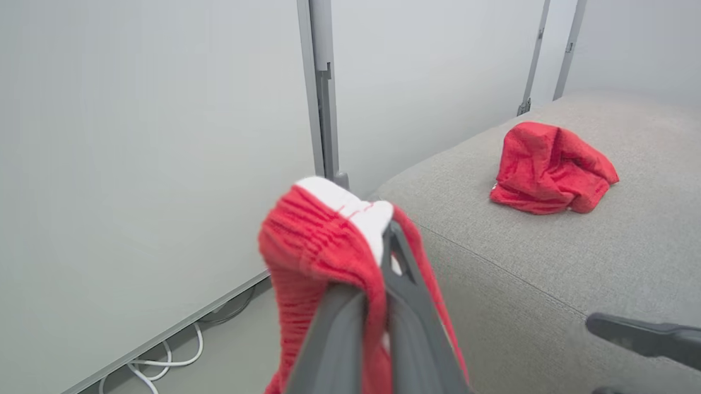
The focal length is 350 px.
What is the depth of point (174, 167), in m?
0.567
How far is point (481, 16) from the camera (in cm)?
104.0
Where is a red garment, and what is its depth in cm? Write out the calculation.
Pixel: (555, 174)
Endpoints: (501, 158), (609, 186)
Apparent size = sqrt((609 - 501)^2 + (186 - 158)^2) = 112 px
Physical size: about 16.3 cm
Distance from the camera = focal length * physical size / apparent size = 350 * 16.3 / 112 = 50.9 cm
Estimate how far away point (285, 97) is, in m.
0.675
